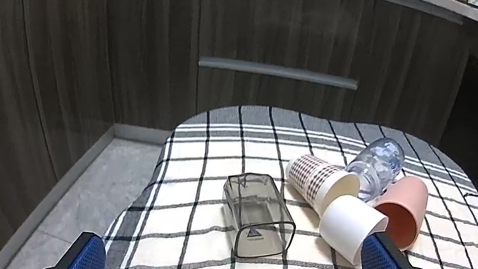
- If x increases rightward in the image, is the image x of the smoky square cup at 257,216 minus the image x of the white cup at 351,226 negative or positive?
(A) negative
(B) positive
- (A) negative
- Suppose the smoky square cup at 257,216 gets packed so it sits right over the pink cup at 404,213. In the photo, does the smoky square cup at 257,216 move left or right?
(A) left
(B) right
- (B) right
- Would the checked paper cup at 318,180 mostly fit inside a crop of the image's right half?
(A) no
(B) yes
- (B) yes
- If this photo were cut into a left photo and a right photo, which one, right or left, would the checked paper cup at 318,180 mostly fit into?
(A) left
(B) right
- (B) right
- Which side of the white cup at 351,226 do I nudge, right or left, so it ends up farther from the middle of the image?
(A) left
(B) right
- (A) left
